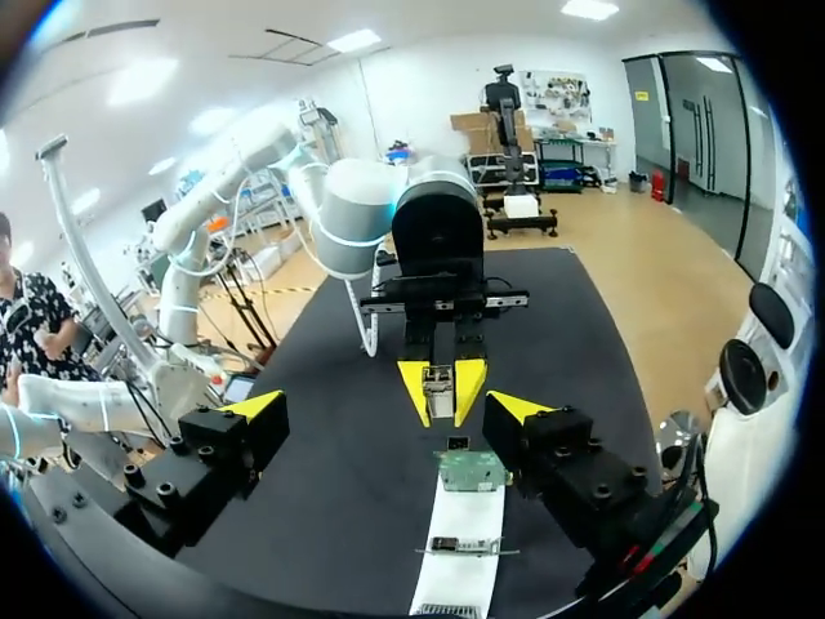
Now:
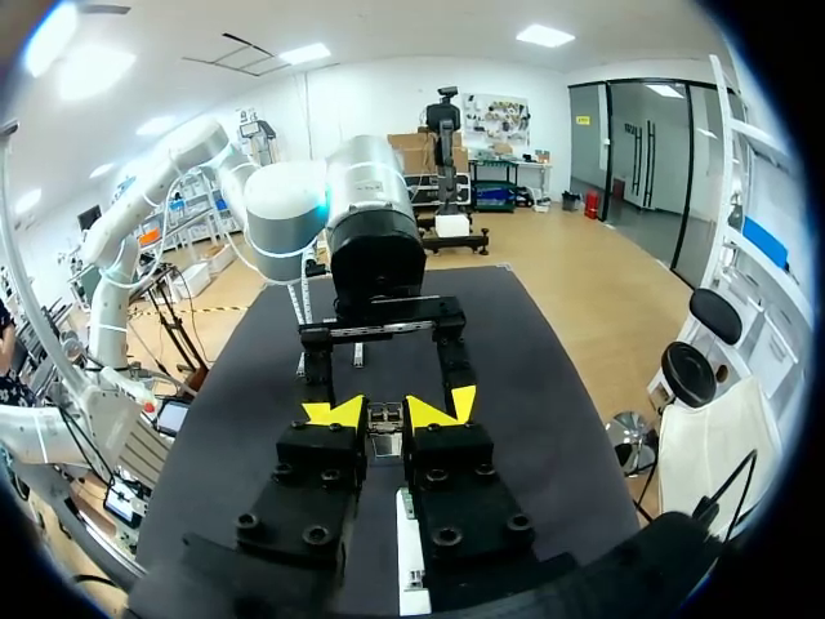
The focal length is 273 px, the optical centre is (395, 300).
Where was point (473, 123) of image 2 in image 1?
[534, 100]
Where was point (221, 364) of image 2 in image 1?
[288, 341]
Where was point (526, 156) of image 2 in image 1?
[590, 134]
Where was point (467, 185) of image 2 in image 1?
[534, 164]
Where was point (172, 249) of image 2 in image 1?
[241, 235]
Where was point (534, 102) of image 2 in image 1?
[591, 78]
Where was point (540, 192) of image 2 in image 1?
[607, 172]
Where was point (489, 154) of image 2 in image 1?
[553, 132]
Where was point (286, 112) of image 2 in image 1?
[345, 98]
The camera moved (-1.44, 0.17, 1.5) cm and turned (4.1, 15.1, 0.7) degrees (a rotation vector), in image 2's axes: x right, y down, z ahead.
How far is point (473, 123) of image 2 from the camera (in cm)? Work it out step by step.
Same point in image 1: (534, 100)
Lens distortion: too large to triangulate
Depth ≈ 310.3 cm
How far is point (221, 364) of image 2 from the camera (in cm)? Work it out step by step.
Same point in image 1: (288, 341)
Lens distortion: too large to triangulate
Depth ≈ 46.5 cm
